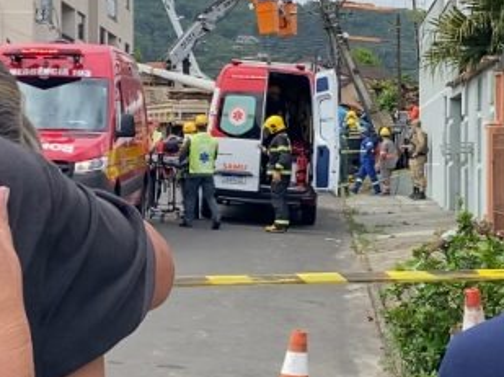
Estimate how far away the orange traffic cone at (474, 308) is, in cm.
590.6
